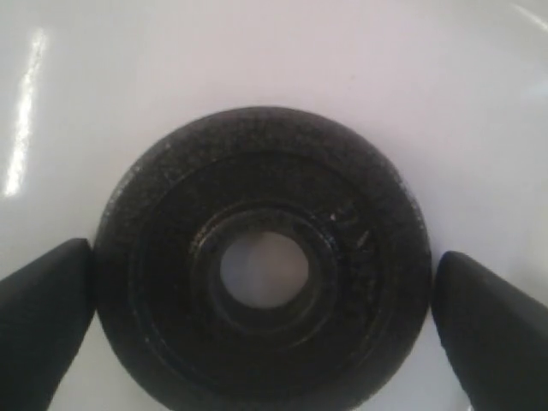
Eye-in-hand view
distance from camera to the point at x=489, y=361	0.08 metres
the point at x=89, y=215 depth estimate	0.13 metres
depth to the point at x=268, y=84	0.12 metres
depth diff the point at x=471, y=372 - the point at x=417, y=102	-0.04 metres
